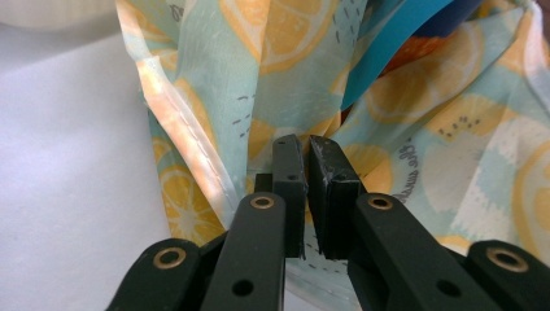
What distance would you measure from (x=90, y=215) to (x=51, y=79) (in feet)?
0.218

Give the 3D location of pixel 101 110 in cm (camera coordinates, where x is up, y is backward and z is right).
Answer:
(2.1, -13.3, -8.2)

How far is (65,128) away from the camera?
12.2cm

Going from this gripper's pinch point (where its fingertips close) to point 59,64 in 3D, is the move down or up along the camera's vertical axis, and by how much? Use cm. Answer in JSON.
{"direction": "up", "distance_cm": 4.5}

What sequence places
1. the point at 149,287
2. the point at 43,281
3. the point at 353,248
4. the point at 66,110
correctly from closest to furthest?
the point at 149,287
the point at 353,248
the point at 43,281
the point at 66,110

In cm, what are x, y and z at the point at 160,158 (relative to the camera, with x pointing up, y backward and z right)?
(-0.1, -12.8, -5.2)

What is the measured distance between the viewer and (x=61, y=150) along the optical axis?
11.8cm

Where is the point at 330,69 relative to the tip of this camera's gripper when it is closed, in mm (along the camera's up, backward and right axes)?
(35, 4, 11)

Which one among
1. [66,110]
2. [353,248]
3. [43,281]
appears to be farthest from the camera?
[66,110]

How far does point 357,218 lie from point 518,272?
0.032 m

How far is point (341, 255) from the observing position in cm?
8.2

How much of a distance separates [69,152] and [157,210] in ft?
0.145

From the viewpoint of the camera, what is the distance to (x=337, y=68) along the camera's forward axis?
0.107 metres

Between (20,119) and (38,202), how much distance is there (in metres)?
0.037

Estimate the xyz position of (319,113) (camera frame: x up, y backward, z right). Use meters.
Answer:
(0.015, -0.100, 0.016)

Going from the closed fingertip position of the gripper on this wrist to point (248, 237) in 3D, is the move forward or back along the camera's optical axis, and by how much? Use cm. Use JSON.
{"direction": "back", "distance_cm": 5.1}

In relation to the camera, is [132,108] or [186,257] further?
[132,108]

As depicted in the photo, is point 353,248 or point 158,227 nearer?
point 353,248

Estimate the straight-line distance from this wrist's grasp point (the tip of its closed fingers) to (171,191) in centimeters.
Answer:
5.8

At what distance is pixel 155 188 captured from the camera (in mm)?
129

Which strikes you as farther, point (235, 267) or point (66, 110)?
point (66, 110)

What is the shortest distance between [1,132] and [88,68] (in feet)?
0.153

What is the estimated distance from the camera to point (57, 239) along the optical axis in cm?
10.6

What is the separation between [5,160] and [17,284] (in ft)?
0.153

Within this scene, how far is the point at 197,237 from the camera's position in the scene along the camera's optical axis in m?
0.100

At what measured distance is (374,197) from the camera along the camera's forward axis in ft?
0.247

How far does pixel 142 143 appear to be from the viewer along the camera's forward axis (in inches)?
5.33
